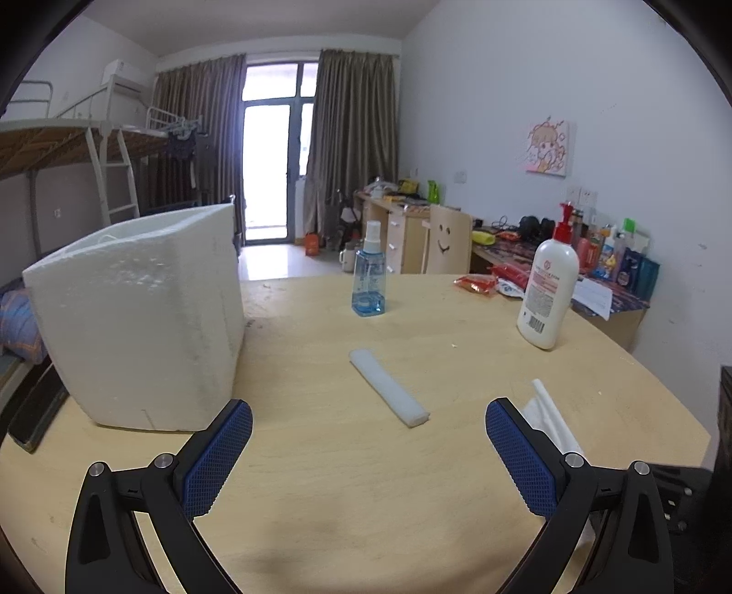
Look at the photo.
Input: Which way does the white foam box near [138, 310] travel if it's shoved outward, away from the photo's middle, right or left?
1. right
2. left
Output: 2
Input: In a depth map where nearer surfaces are rendered brighter, which of the curved white foam strip near [400, 400] or the blue spray bottle near [369, 275] would appear brighter?
1. the blue spray bottle
2. the curved white foam strip
Output: 2
Input: If the gripper ignored the item closer to the image's bottom edge, which of the curved white foam strip near [400, 400] or the blue spray bottle near [369, 275] would it pick?
1. the blue spray bottle
2. the curved white foam strip
Output: 1
